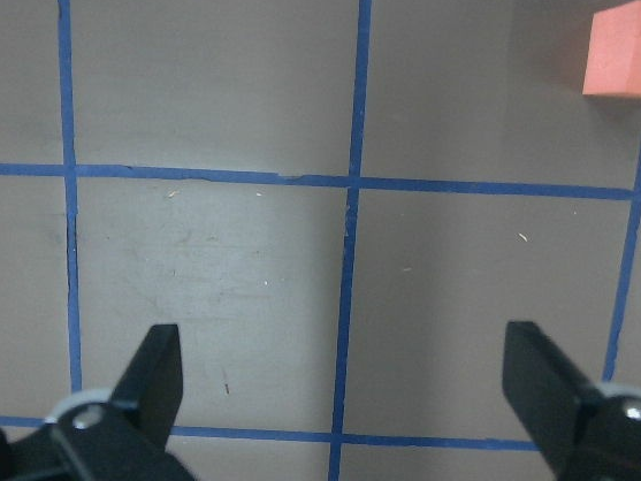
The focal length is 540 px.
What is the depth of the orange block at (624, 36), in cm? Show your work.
Real size ≈ 6.8 cm
Endpoints: (621, 97), (627, 3)
Size in pixels = √((627 − 621)² + (97 − 3)²) = 94 px
Distance = focal length × real size / size in pixels = 540 × 6.8 / 94 = 39.1 cm
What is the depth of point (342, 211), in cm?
45.8
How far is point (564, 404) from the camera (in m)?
0.110
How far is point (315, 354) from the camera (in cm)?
48.3
